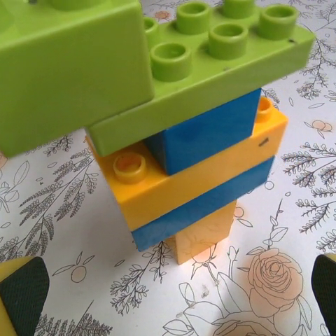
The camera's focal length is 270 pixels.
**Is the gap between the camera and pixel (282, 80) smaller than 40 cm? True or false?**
True.

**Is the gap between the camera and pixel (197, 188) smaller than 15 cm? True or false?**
True.

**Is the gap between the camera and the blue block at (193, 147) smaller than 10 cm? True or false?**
True.

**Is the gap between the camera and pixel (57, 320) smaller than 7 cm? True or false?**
False.

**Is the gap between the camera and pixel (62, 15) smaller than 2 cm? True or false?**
False.

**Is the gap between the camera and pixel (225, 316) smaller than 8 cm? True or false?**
False.

